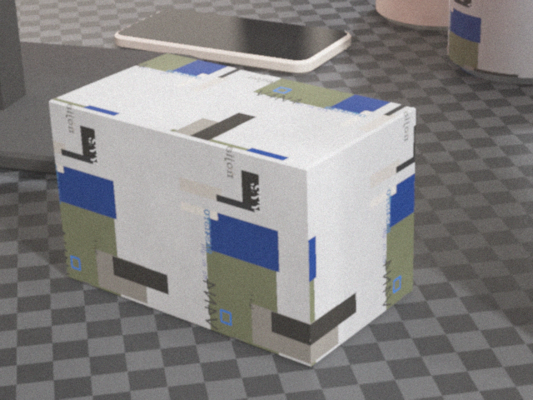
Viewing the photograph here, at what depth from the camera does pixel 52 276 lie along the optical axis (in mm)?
546

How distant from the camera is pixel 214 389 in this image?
463 mm

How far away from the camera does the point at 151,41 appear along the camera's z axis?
0.82m

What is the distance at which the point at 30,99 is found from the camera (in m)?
0.72

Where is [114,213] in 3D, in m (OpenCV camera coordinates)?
(-0.060, 0.005, 0.511)

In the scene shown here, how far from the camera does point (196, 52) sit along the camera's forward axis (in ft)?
2.63

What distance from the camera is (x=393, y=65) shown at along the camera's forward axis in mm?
782

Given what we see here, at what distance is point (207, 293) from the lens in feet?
1.62

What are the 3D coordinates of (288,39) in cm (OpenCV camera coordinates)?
(1.4, -10.0, 80.8)

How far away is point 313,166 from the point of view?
44.4 centimetres

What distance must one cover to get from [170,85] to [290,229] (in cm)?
9.9

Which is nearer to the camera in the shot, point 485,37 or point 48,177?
point 48,177

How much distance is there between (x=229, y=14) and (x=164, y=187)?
16.62 inches

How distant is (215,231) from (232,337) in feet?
0.14

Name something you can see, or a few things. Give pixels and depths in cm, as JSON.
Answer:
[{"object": "box", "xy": [238, 200], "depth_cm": 46.6}]

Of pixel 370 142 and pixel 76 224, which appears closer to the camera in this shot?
pixel 370 142

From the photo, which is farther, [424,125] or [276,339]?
[424,125]

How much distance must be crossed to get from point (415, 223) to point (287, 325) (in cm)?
12.8
